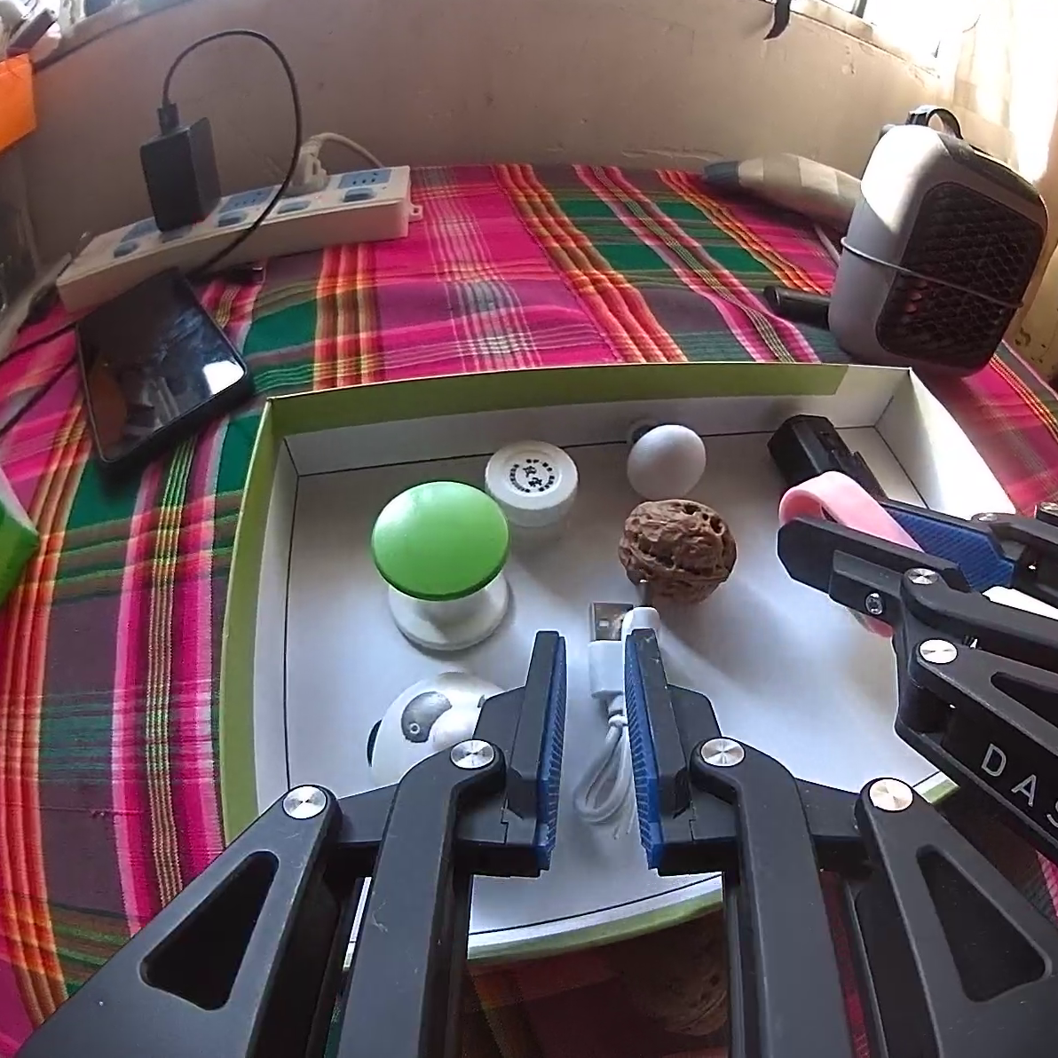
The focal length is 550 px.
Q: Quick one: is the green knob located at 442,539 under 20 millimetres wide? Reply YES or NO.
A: NO
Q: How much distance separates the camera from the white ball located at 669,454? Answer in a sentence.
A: I'd estimate 163 millimetres.
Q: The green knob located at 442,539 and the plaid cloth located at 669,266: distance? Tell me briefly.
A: Roughly 240 millimetres in a straight line.
